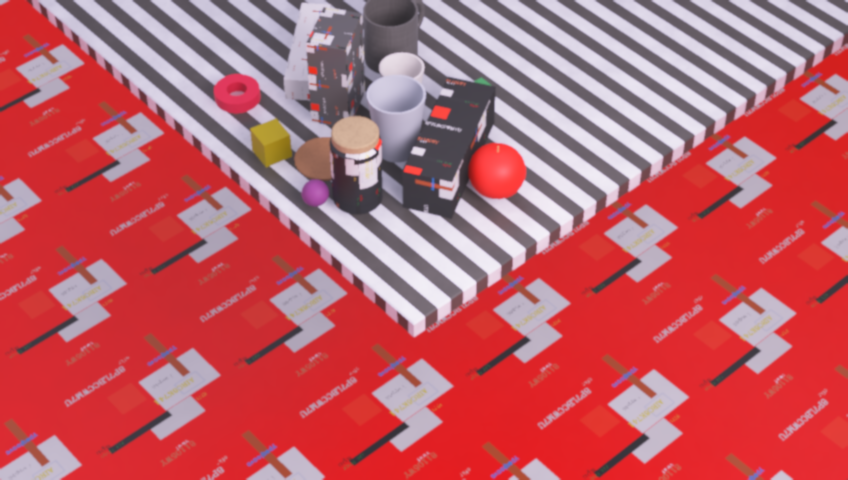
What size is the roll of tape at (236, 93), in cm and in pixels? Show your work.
Actual size: about 6.9 cm
Edges: (214, 93), (259, 93)
Size in the image = 259 - 214 = 45 px
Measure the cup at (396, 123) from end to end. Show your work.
Actual size: about 12.9 cm
Edges: (396, 75), (396, 162)
Size in the image = 162 - 75 = 87 px
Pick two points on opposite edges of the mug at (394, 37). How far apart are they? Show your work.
Actual size: about 8.2 cm
Edges: (364, 37), (417, 37)
Size in the image = 417 - 364 = 53 px
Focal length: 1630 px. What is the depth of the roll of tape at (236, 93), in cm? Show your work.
Distance from the camera = focal length * actual size / size in the image = 1630 * 6.9 / 45 = 249.9 cm
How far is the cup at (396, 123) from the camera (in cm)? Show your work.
Distance from the camera = focal length * actual size / size in the image = 1630 * 12.9 / 87 = 241.7 cm
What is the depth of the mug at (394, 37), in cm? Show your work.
Distance from the camera = focal length * actual size / size in the image = 1630 * 8.2 / 53 = 252.2 cm
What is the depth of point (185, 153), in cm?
372.3
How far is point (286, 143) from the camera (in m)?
2.43
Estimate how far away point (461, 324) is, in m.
3.37
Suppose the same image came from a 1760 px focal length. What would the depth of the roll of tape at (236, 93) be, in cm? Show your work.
Distance from the camera = focal length * actual size / size in the image = 1760 * 6.9 / 45 = 269.9 cm
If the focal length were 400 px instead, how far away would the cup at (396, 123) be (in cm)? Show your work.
Distance from the camera = focal length * actual size / size in the image = 400 * 12.9 / 87 = 59.3 cm
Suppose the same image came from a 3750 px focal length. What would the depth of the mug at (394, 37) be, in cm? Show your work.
Distance from the camera = focal length * actual size / size in the image = 3750 * 8.2 / 53 = 580.2 cm
